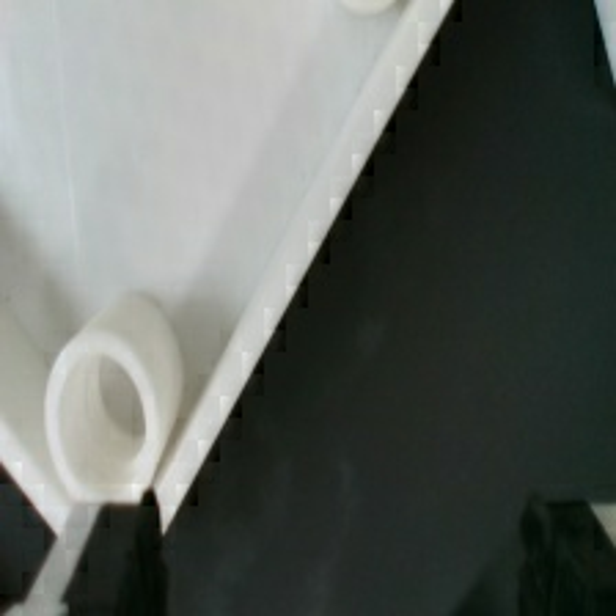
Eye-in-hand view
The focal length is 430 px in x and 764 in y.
Depth to pixel (488, 361), please.
(A) 159 mm
(B) 20 mm
(C) 80 mm
(D) 40 mm
A
Guess how far pixel (152, 243) is from the lens.
(A) 261 mm
(B) 457 mm
(C) 149 mm
C
What's the 3D distance pixel (521, 430) to pixel (534, 50)?
(A) 76 mm
(B) 400 mm
(C) 230 mm
(D) 133 mm
A
